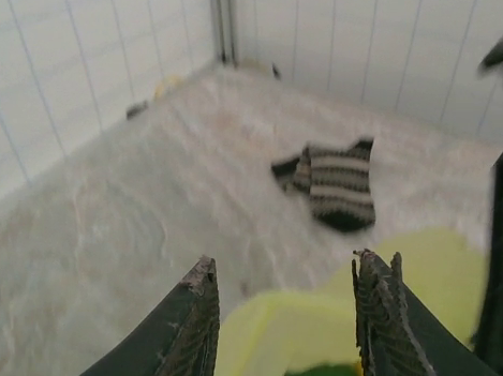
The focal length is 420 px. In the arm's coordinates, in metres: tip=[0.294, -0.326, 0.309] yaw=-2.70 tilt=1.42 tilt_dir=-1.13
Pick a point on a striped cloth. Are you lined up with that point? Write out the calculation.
Striped cloth: pixel (330, 175)
Spot straight below the gripper: below the picture
Offset right in the picture ≈ 0.059 m
Offset up in the picture ≈ 0.346 m
Picture right, in the arm's axes = (cos(yaw), sin(yaw)) = (cos(-2.70), sin(-2.70)) = (-0.904, -0.427)
Picture up, in the arm's axes = (-sin(yaw), cos(yaw)) = (0.427, -0.904)
Move = offset right × picture right + offset up × picture up = 0.059 × (-0.904, -0.427) + 0.346 × (0.427, -0.904) = (0.094, -0.338) m
Goal = tip + move = (0.294, -0.326) + (0.094, -0.338) = (0.388, -0.664) m
Length of the move = √(0.094² + (-0.338)²) = 0.351 m
Lined up (within 0.02 m)? 0.351 ≥ 0.02, so no
